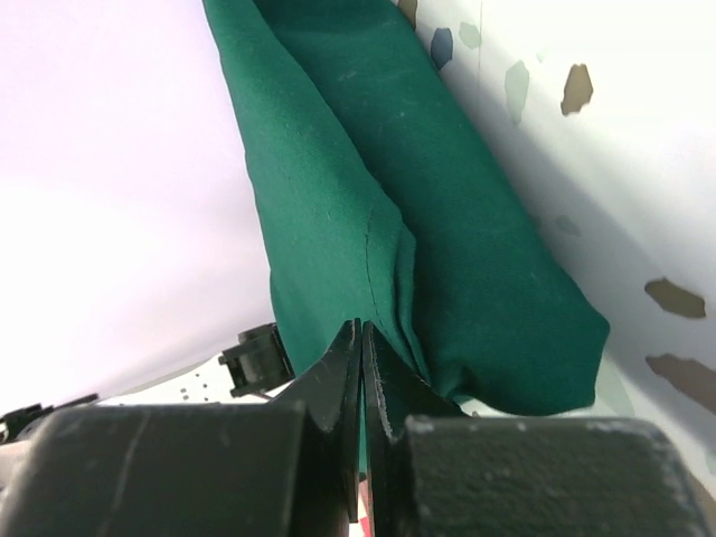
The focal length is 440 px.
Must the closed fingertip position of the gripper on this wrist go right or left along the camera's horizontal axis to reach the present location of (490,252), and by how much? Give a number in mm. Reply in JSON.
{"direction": "right", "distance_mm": 37}

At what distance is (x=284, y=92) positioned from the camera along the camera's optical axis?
0.152 m

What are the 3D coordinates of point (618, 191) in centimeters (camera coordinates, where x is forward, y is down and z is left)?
(10.1, -1.9, -5.8)

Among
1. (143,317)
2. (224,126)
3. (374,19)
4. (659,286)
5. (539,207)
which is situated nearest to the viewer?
(659,286)

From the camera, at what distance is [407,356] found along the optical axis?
128 millimetres

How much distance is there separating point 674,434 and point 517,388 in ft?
0.132

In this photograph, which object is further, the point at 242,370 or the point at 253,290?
the point at 253,290

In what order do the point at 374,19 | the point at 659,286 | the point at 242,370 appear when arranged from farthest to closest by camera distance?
the point at 242,370
the point at 374,19
the point at 659,286

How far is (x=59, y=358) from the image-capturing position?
2.696 feet

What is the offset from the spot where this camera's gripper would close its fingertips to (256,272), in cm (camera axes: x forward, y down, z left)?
(75.2, -2.4, 22.4)

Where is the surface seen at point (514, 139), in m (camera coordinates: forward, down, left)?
(0.128, -0.040, -0.043)

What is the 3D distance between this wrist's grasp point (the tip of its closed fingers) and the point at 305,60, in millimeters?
98

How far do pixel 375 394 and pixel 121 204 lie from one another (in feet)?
2.479

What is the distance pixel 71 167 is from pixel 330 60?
2.165 ft

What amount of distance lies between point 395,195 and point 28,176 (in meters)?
0.715

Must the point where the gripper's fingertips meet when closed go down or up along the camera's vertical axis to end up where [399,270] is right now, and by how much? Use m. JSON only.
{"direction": "up", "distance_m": 0.019}

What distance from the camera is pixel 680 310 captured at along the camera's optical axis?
0.097 metres

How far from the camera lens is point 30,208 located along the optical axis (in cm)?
65.8

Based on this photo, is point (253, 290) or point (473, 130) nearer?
point (473, 130)

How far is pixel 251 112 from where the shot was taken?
0.579ft

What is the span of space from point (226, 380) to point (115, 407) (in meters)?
0.595

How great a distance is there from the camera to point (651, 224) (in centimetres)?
9.6

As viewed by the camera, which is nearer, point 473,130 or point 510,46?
point 510,46

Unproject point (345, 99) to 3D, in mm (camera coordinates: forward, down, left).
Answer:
(150, -60, 7)

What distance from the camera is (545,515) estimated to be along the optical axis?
0.095 ft

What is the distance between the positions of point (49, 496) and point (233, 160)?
0.772 m

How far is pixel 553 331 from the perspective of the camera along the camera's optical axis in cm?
11.6
